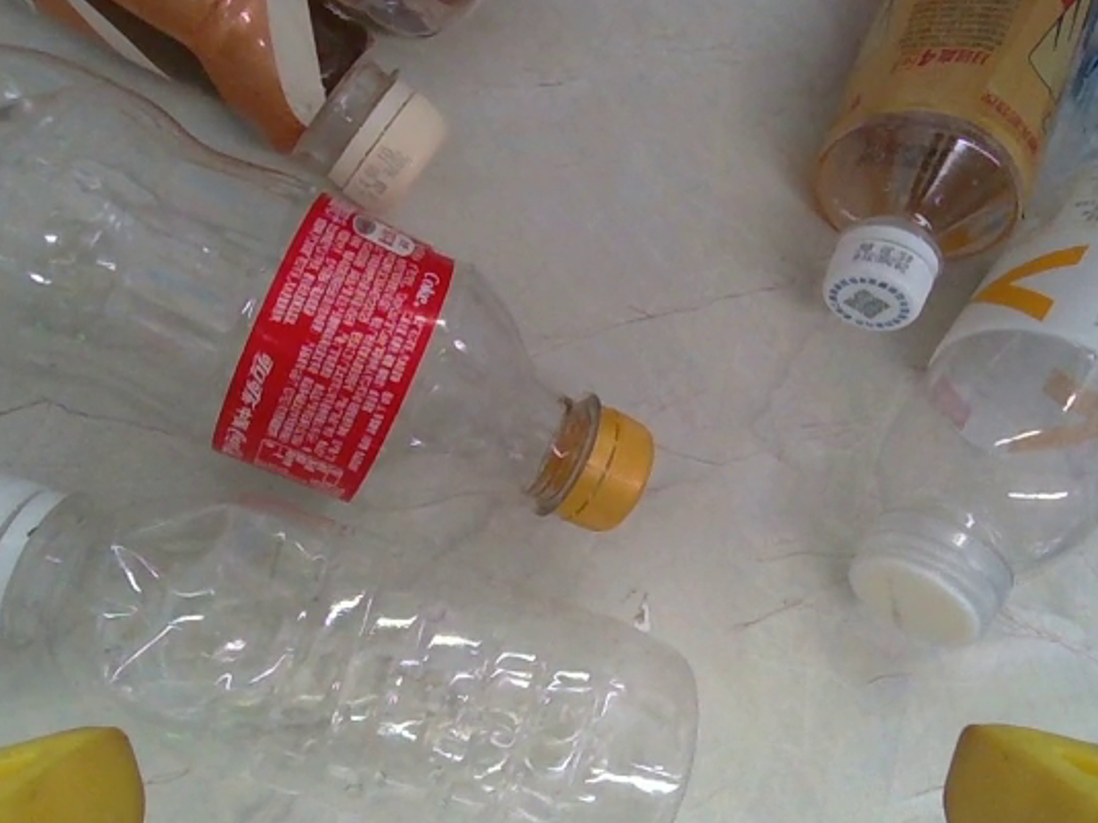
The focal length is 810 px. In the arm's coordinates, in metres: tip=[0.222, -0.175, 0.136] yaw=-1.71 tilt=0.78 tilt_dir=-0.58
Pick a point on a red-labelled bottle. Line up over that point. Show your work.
Red-labelled bottle: at (321, 349)
Going straight down, the gripper lands at: (399, 728)
Gap right in the picture ≈ -0.020 m
Gap up in the picture ≈ 0.070 m
Picture right, in the arm's axes = (cos(yaw), sin(yaw)) = (cos(-1.71), sin(-1.71)) = (-0.139, -0.990)
Picture up, in the arm's axes = (-sin(yaw), cos(yaw)) = (0.990, -0.139)
Move = gap right × picture right + gap up × picture up = -0.020 × (-0.139, -0.990) + 0.070 × (0.990, -0.139) = (0.072, 0.010) m
Target = tip + move = (0.222, -0.175) + (0.072, 0.010) = (0.294, -0.165) m
Distance to move = √(0.072² + 0.010²) = 0.073 m
Already lined up (within 0.02 m)? 0.073 ≥ 0.02, so no
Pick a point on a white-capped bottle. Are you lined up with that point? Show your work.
White-capped bottle: at (343, 680)
Going straight down, the gripper lands at: (399, 728)
Gap right in the picture ≈ -0.010 m
Gap up in the picture ≈ 0.009 m
Picture right, in the arm's axes = (cos(yaw), sin(yaw)) = (cos(-1.71), sin(-1.71)) = (-0.139, -0.990)
Picture up, in the arm's axes = (-sin(yaw), cos(yaw)) = (0.990, -0.139)
Move = gap right × picture right + gap up × picture up = -0.010 × (-0.139, -0.990) + 0.009 × (0.990, -0.139) = (0.010, 0.009) m
Target = tip + move = (0.222, -0.175) + (0.010, 0.009) = (0.232, -0.166) m
Distance to move = √(0.010² + 0.009²) = 0.013 m
Lined up (within 0.02 m)? 0.013 < 0.02, so yes
